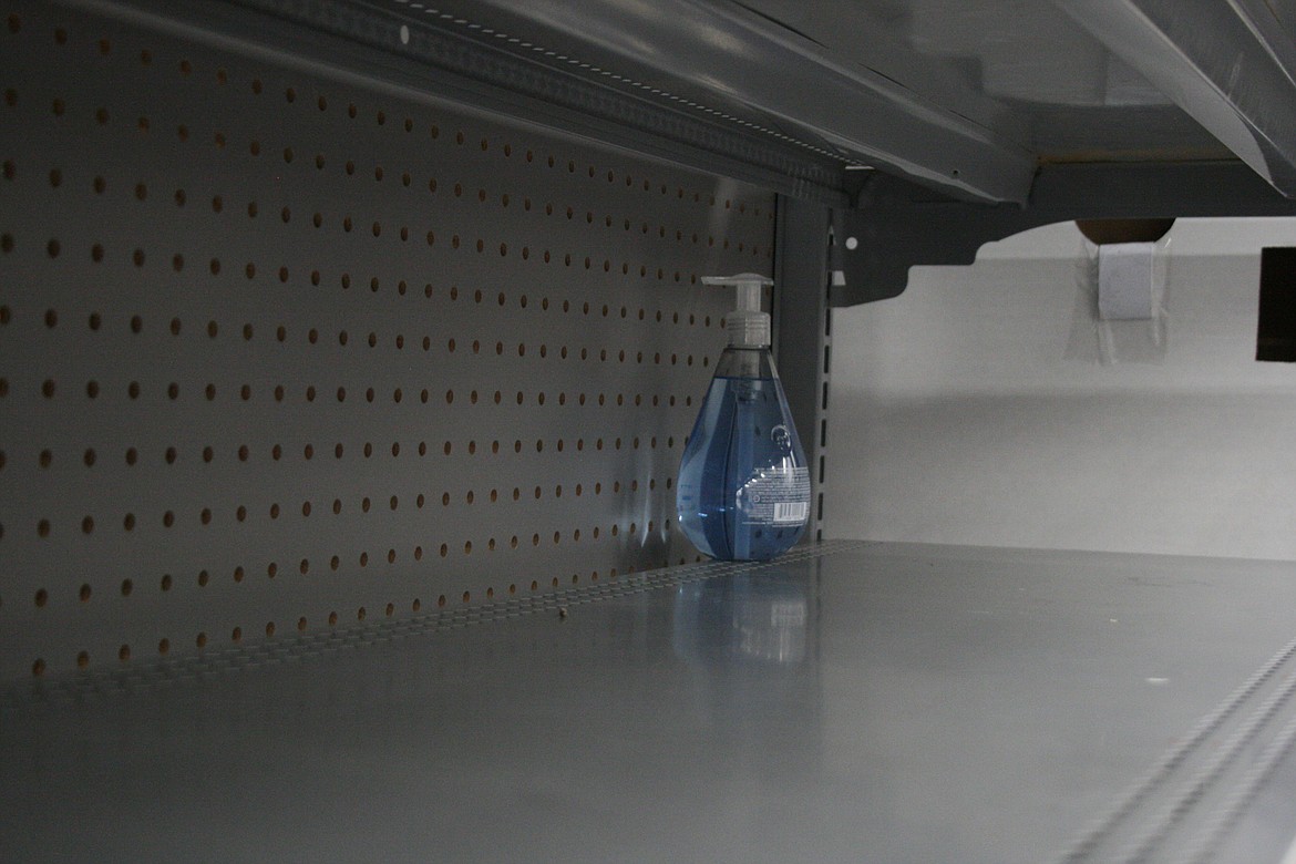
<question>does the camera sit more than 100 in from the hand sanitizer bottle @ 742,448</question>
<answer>No.</answer>
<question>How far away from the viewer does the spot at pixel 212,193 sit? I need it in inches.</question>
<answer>About 47.1 in.</answer>
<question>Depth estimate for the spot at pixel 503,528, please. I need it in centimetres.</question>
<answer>About 142.1 cm.</answer>
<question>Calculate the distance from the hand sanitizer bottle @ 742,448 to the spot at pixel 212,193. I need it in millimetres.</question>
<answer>About 449 mm.</answer>
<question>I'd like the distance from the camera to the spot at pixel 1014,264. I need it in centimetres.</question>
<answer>About 174.6 cm.</answer>
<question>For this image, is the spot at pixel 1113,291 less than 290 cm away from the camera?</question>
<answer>Yes.</answer>
